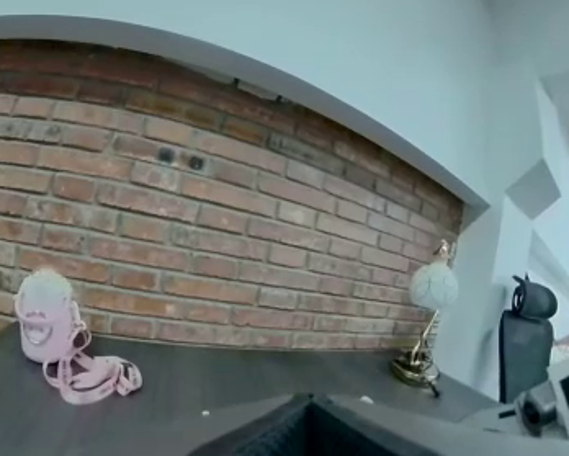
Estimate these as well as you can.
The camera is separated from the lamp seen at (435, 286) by five hundred twenty-nine millimetres.
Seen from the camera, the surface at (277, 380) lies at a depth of four hundred seventy-one millimetres.
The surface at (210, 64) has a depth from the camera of five hundred forty millimetres.
